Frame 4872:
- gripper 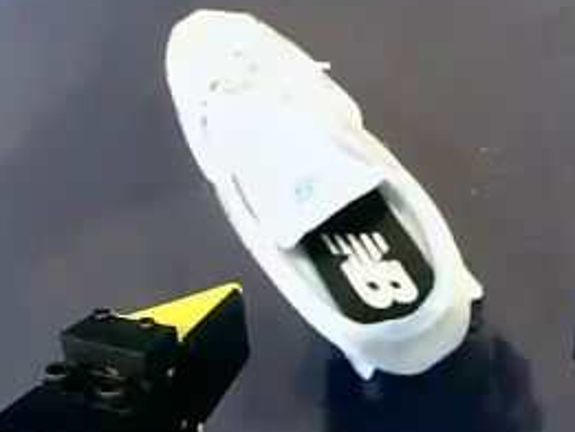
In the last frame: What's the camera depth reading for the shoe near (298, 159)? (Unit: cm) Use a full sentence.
In camera coordinates, the shoe near (298, 159) has a depth of 23.0 cm.
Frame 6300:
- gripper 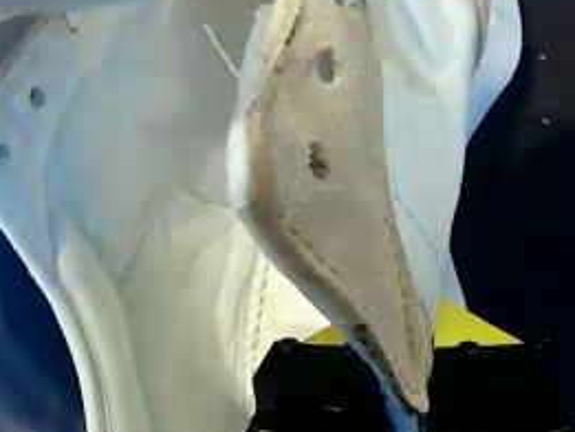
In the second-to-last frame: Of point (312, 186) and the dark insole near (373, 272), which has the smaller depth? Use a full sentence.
Of the dark insole near (373, 272) and point (312, 186), the one nearer the lens is point (312, 186).
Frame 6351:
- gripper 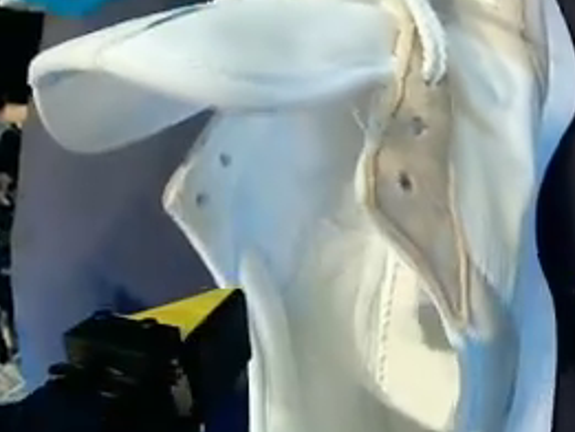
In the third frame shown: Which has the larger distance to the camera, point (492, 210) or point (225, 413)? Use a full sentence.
Between point (492, 210) and point (225, 413), the object deeper in the scene is point (225, 413).
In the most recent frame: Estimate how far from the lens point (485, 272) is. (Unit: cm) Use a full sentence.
Along the camera's viewing axis, point (485, 272) is 10.7 cm out.
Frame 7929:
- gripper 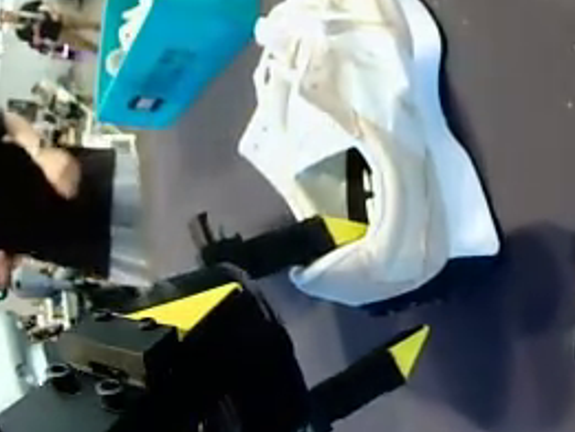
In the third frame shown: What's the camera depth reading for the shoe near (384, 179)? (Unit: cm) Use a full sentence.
Measured from the camera, the shoe near (384, 179) is 9.7 cm away.
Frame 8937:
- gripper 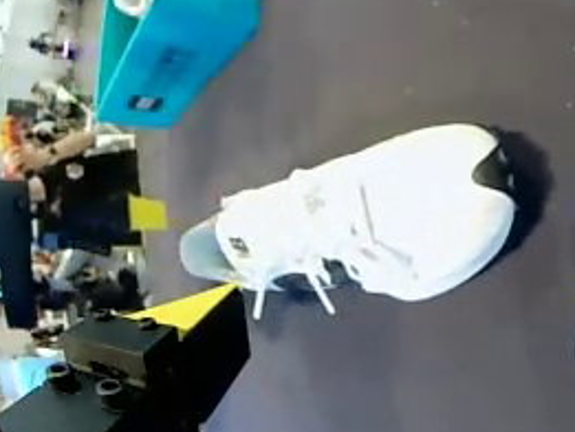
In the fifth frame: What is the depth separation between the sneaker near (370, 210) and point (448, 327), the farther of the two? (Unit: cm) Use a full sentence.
The distance from the camera to point (448, 327) exceeds that to the sneaker near (370, 210) by 4.5 cm.
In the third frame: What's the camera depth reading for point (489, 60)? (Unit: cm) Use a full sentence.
The distance from the camera to point (489, 60) comes out to 12.2 cm.
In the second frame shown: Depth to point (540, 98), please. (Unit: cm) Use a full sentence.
The camera depth at point (540, 98) is 15.8 cm.
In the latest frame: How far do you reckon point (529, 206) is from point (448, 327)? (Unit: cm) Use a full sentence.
In the real scene, point (529, 206) and point (448, 327) are separated by 11.0 cm, point to point.
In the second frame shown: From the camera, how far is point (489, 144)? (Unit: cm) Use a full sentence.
Point (489, 144) is at a depth of 16.9 cm.
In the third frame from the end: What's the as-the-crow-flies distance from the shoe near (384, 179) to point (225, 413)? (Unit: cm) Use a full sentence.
The distance of the shoe near (384, 179) from point (225, 413) is about 27.1 cm.
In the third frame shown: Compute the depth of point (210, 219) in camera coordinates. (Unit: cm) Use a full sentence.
The camera sees point (210, 219) at a depth of 14.2 cm.
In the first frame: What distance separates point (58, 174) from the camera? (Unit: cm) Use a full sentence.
Point (58, 174) is at a depth of 38.1 cm.
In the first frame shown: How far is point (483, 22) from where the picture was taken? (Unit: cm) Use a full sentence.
Relative to the camera, point (483, 22) sits at a depth of 31.9 cm.
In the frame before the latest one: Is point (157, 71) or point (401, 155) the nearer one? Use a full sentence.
In the comparison between point (157, 71) and point (401, 155), the closer to the camera is point (401, 155).
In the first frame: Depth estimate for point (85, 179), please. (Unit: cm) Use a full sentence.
The distance from the camera to point (85, 179) is 37.2 cm.
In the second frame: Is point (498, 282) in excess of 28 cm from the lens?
Nope
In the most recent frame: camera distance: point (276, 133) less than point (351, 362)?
Nope
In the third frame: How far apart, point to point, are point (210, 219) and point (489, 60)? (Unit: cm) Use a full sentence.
The Euclidean distance from point (210, 219) to point (489, 60) measures 9.8 cm.
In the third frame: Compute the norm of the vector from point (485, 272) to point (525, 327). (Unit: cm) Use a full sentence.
Between point (485, 272) and point (525, 327), the distance is 6.2 cm.
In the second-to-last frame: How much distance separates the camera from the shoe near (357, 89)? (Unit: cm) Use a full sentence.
The distance between the lens and the shoe near (357, 89) is 25.9 cm.
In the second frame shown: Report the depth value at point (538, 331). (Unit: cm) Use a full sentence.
The camera is separated from point (538, 331) by 16.2 cm.
